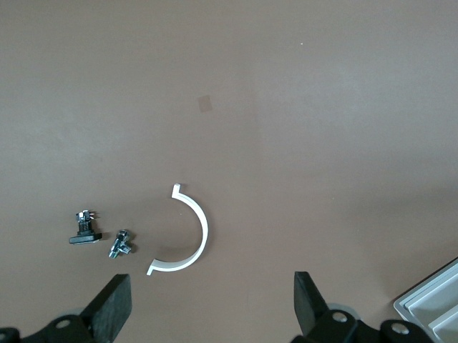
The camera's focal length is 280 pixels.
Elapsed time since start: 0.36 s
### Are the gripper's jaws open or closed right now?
Open

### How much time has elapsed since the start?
0.36 s

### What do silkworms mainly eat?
Mulberry leaves

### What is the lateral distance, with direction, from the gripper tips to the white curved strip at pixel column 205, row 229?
41 mm left

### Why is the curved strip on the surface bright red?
The curved strip is actually white, not red.

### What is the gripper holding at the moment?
Nothing

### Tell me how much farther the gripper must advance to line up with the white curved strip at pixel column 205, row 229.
roughly 370 mm

